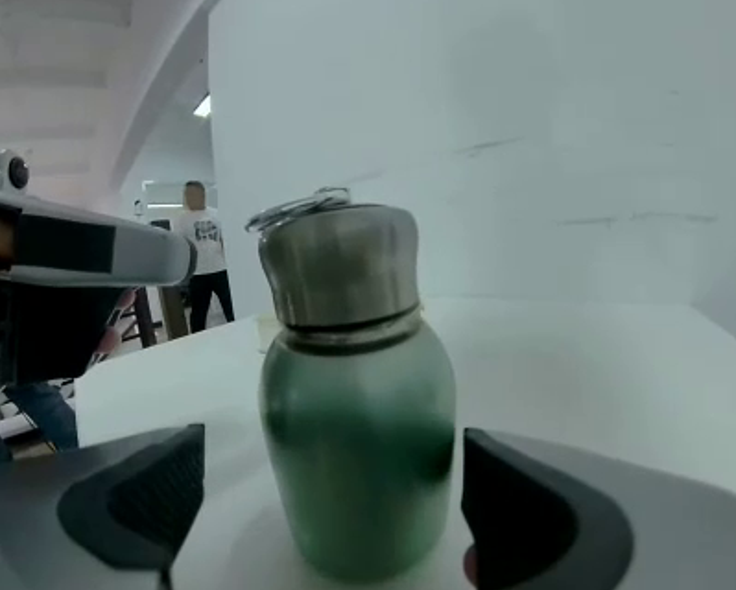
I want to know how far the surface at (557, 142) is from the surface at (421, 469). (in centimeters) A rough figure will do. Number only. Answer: 56
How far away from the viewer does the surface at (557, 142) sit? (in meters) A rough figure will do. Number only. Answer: 0.41
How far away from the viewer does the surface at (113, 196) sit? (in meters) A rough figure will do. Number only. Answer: 3.06
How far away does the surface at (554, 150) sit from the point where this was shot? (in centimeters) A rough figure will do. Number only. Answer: 42
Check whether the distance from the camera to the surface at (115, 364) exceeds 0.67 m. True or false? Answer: False
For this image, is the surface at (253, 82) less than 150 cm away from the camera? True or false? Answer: True
